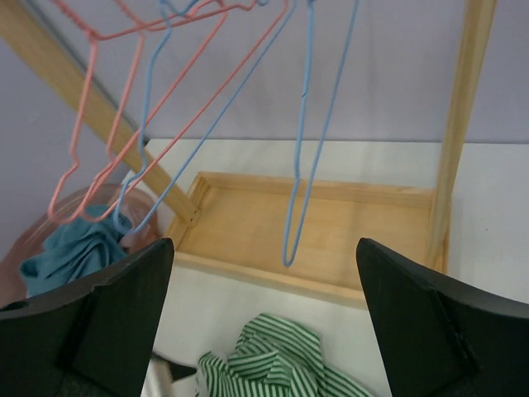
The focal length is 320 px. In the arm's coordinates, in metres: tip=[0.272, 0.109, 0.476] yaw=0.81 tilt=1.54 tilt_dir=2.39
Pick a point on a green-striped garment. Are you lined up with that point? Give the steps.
Green-striped garment: pixel (276, 361)
Spot straight below the gripper: (357, 391)
Offset right in the picture ≈ -0.113 m
Offset up in the picture ≈ 0.039 m
Picture right, in the arm's axes = (cos(yaw), sin(yaw)) = (cos(0.81), sin(0.81)) = (0.689, 0.724)
Picture up, in the arm's axes = (-sin(yaw), cos(yaw)) = (-0.724, 0.689)
Move = offset right · picture right + offset up · picture up = -0.113 · (0.689, 0.724) + 0.039 · (-0.724, 0.689) = (-0.106, -0.055) m
Goal = tip + move = (0.272, 0.109) + (-0.106, -0.055) = (0.166, 0.054) m
Distance to move = √((-0.106)² + (-0.055)²) = 0.119 m
Lined up (within 0.02 m)? 0.119 ≥ 0.02, so no
